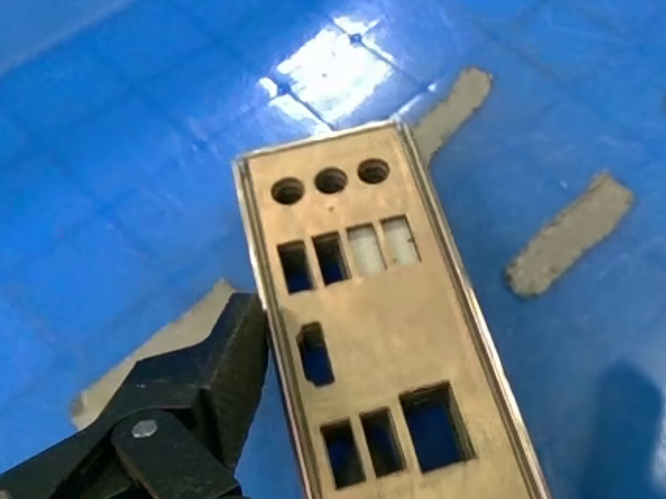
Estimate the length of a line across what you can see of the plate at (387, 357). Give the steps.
True size ≈ 4.6 cm
Edge pixels: (284, 398), (495, 348)
Apparent size = √((495 − 284)² + (398 − 348)²) = 217 px
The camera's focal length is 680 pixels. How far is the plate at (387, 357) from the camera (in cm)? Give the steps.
Distance = focal length × true size / apparent size = 680 × 4.6 / 217 = 14.4 cm
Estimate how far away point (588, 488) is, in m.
0.145
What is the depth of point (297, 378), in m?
0.142
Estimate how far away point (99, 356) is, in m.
0.157
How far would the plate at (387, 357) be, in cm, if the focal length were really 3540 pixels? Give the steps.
Distance = focal length × true size / apparent size = 3540 × 4.6 / 217 = 75.0 cm
